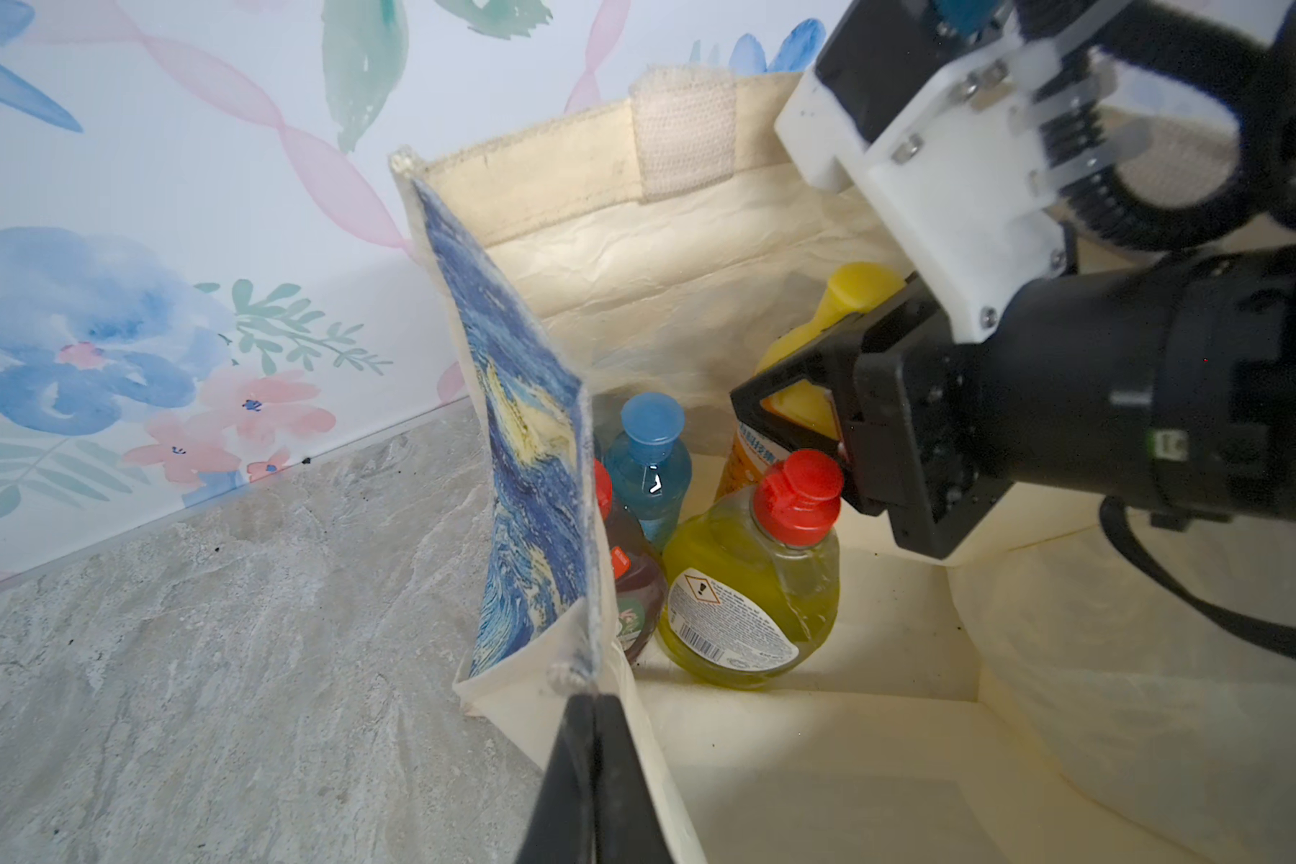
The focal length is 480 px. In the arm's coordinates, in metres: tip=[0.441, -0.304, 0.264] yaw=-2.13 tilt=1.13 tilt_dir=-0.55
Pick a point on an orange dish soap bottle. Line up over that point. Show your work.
Orange dish soap bottle: at (857, 289)
Where the gripper would land: (606, 799)
Gap right in the image ≈ 0.098 m
Gap up in the image ≈ 0.132 m
Image right, in the arm's axes = (cos(yaw), sin(yaw)) = (cos(-2.13), sin(-2.13)) = (-0.531, -0.848)
Image up, in the arm's axes = (-sin(yaw), cos(yaw)) = (0.848, -0.531)
Move = gap right × image right + gap up × image up = 0.098 × (-0.531, -0.848) + 0.132 × (0.848, -0.531) = (0.060, -0.153) m
New position = tip + move = (0.441, -0.304) + (0.060, -0.153) = (0.501, -0.457) m
Length of the move = √(0.060² + (-0.153)²) = 0.164 m
Lined up before moving (within 0.02 m)? 0.164 ≥ 0.02, so no
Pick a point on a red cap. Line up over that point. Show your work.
Red cap: at (798, 500)
Where the gripper would land: (606, 799)
Gap right in the image ≈ 0.073 m
Gap up in the image ≈ 0.073 m
Image right, in the arm's axes = (cos(yaw), sin(yaw)) = (cos(-2.13), sin(-2.13)) = (-0.531, -0.848)
Image up, in the arm's axes = (-sin(yaw), cos(yaw)) = (0.848, -0.531)
Move = gap right × image right + gap up × image up = 0.073 × (-0.531, -0.848) + 0.073 × (0.848, -0.531) = (0.023, -0.101) m
New position = tip + move = (0.441, -0.304) + (0.023, -0.101) = (0.464, -0.405) m
Length of the move = √(0.023² + (-0.101)²) = 0.104 m
Lined up before moving (within 0.02 m)? 0.104 ≥ 0.02, so no
